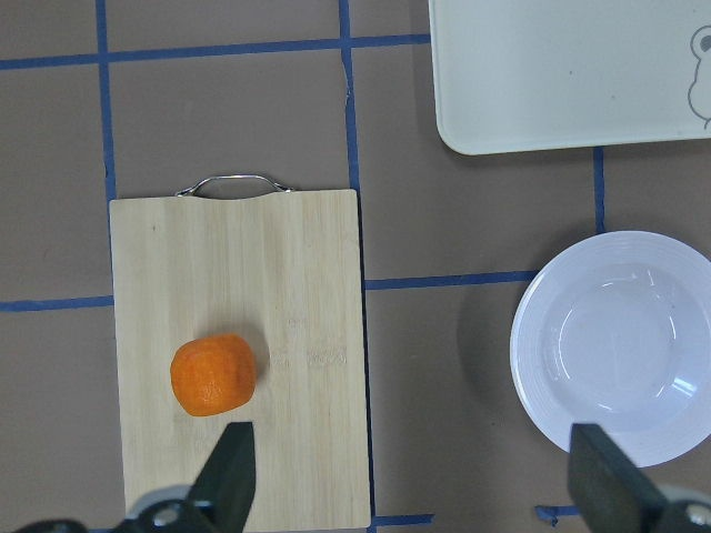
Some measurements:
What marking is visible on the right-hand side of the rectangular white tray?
A cartoon animal line drawing

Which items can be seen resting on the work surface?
A cutting board, an orange object, a round white dish and a rectangular white tray are in view.

distance from the spot at (257, 332) to the plate seen at (617, 347), in millimetres?
~358 mm

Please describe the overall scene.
A brownish-grey surface is divided into sections by strips of blue tape. A light wooden board with a metal handle holds an orange object on the left, while a round white dish and a rectangular white tray are on the right. Dark gripper fingers extend into view along the bottom edge.

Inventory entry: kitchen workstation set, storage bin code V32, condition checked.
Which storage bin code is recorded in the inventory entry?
V32

